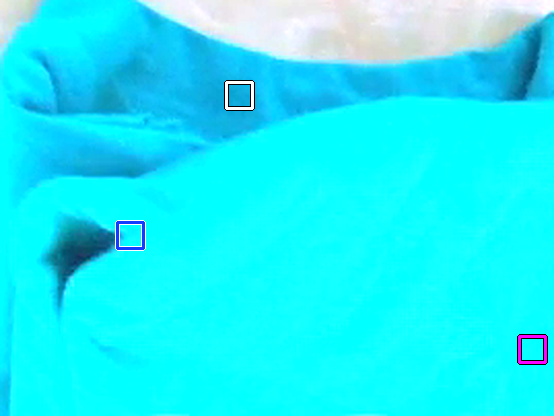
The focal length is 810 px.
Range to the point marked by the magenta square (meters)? Approximately 0.236 m
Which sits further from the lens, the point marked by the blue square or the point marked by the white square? The point marked by the white square
